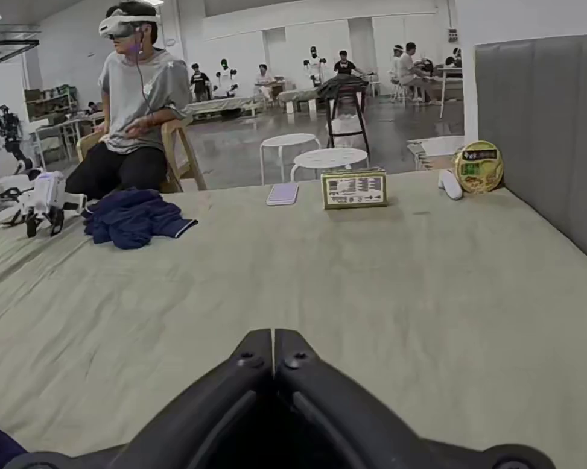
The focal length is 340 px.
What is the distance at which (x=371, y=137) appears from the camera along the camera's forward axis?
13.130 ft

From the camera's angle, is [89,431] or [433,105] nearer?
[89,431]

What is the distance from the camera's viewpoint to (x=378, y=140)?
3.816m

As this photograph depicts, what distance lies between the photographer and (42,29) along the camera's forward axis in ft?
24.120

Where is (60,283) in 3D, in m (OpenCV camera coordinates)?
(-0.483, 0.119, 0.610)

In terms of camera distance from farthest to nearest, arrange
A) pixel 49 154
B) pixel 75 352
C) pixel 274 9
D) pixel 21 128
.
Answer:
1. pixel 274 9
2. pixel 49 154
3. pixel 21 128
4. pixel 75 352

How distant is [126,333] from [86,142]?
56.85 inches

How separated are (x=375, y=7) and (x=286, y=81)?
2.882 meters

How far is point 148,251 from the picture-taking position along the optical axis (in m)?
0.725

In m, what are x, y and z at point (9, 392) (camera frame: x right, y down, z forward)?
(-0.388, 0.241, 0.343)

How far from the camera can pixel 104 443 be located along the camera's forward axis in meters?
0.298

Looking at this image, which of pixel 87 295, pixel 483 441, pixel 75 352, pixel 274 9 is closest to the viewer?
pixel 483 441

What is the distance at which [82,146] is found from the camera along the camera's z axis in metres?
1.479

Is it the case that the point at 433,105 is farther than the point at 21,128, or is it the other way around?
the point at 433,105

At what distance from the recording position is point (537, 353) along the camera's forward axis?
34.0 centimetres

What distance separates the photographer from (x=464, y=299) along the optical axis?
46.2 cm

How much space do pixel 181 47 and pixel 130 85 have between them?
25.880 ft

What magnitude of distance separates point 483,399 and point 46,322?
0.651 m

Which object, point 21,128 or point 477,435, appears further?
point 21,128

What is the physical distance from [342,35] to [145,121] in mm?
7385

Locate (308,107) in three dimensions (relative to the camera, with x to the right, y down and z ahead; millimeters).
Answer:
(366, -2909, 7495)

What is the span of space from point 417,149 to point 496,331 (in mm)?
2934

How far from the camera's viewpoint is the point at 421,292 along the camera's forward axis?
19.57 inches
